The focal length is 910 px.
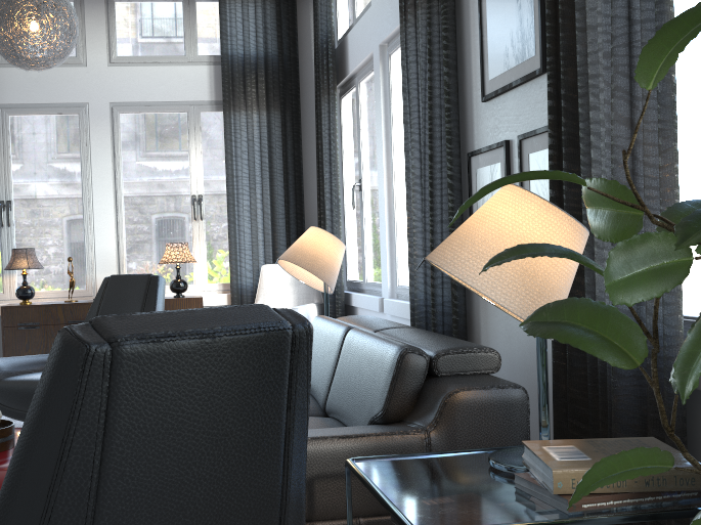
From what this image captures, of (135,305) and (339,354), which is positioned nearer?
(339,354)

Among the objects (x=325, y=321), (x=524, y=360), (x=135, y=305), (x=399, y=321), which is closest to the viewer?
(x=524, y=360)

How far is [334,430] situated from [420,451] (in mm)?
250

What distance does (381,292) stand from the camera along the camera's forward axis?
5685 millimetres

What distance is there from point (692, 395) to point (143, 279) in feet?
9.74

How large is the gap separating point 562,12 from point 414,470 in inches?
57.6

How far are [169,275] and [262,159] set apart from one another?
1.14m

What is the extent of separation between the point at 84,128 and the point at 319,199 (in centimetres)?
184

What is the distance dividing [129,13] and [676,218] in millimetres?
6219

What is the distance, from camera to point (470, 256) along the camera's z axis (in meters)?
1.88

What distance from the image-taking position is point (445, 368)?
2.50 metres

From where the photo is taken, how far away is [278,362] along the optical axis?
50.0 inches

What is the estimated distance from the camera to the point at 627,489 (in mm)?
1661

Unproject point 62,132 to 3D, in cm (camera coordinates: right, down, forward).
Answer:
(-216, -98, 669)

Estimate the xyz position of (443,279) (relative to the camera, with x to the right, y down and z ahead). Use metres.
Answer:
(0.40, 0.08, 4.00)

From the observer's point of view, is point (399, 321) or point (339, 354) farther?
point (399, 321)

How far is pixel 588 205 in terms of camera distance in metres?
1.24

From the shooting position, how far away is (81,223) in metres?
6.72

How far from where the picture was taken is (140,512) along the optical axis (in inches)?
46.4

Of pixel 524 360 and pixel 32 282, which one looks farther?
pixel 32 282

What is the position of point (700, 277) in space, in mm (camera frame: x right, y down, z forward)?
(895, 40, 2395)

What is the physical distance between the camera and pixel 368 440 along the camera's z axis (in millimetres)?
2252

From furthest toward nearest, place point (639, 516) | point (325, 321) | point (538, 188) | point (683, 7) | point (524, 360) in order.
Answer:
point (325, 321)
point (524, 360)
point (538, 188)
point (683, 7)
point (639, 516)
